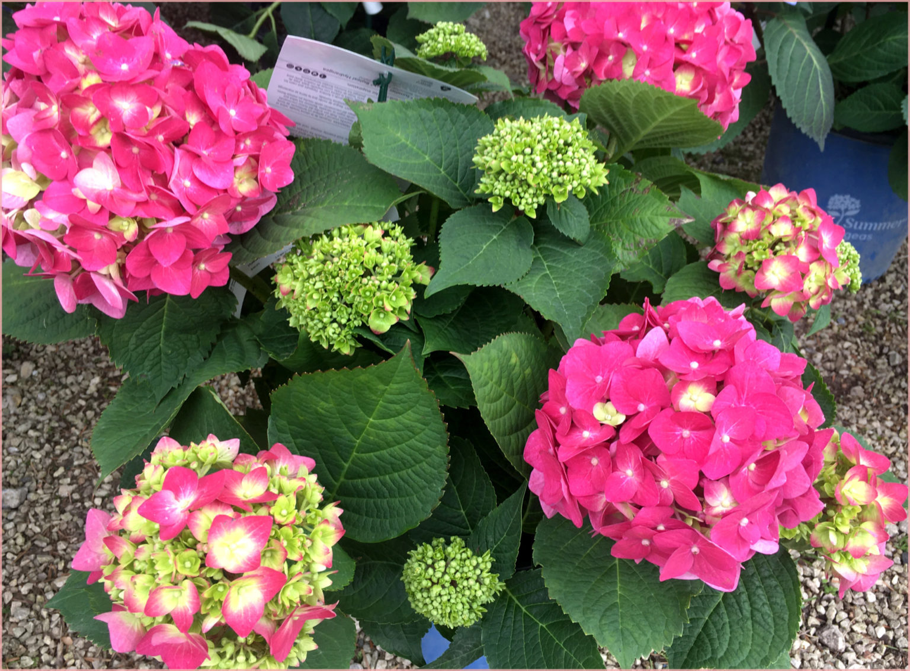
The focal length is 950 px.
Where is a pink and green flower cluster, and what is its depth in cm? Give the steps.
Pixel: (680, 440)
Edges: (543, 404), (816, 475)
Size in the image = sqrt((816 - 543)^2 + (475 - 404)^2) = 282 px
Real size: about 13.0 cm
Distance = focal length * real size / size in the image = 950 * 13.0 / 282 = 43.8 cm
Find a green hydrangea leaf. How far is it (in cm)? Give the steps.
Pixel: (368, 441)
Edges: (312, 374), (429, 514)
Size in the image = sqrt((429 - 312)^2 + (514 - 374)^2) = 182 px
Real size: about 9.6 cm
Distance = focal length * real size / size in the image = 950 * 9.6 / 182 = 50.1 cm
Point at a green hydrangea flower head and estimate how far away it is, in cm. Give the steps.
Pixel: (349, 282)
Edges: (278, 306), (424, 264)
Size in the image = sqrt((424 - 278)^2 + (306 - 264)^2) = 152 px
Real size: about 7.9 cm
Distance = focal length * real size / size in the image = 950 * 7.9 / 152 = 49.4 cm
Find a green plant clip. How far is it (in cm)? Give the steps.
Pixel: (387, 76)
Edges: (380, 102), (384, 45)
Size in the image = sqrt((384 - 380)^2 + (102 - 45)^2) = 57 px
Real size: about 3.3 cm
Distance = focal length * real size / size in the image = 950 * 3.3 / 57 = 55.0 cm
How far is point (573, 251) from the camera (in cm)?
52.1
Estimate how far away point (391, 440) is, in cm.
49.7
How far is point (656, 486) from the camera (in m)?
0.43
